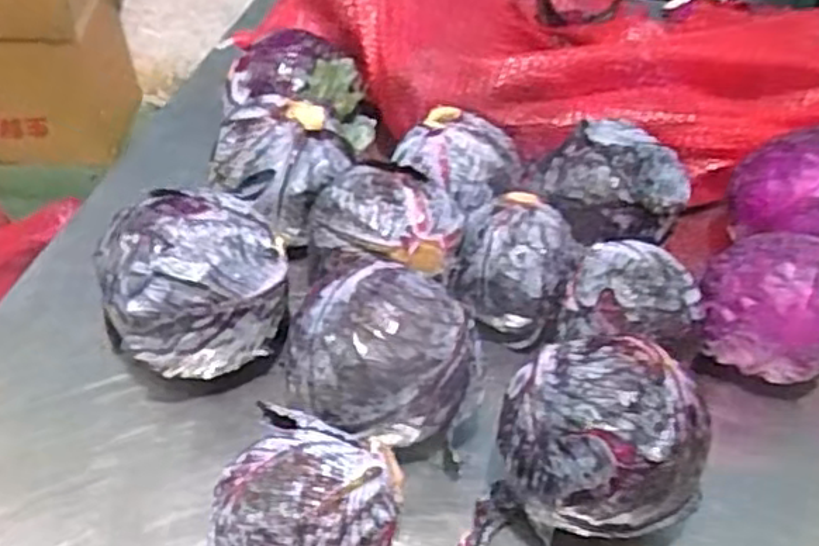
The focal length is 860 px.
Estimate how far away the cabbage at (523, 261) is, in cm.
74.6
